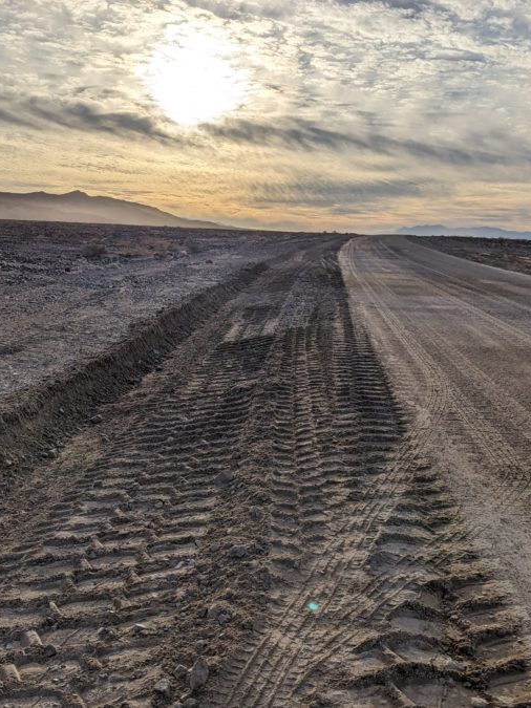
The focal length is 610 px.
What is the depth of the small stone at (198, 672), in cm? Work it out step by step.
Opposite edges: (203, 658), (194, 692)
True size ≈ 14.9 cm
Apparent size = sqrt((203 - 194)^2 + (692 - 658)^2) = 35 px
Distance = focal length * true size / apparent size = 610 * 14.9 / 35 = 259.7 cm
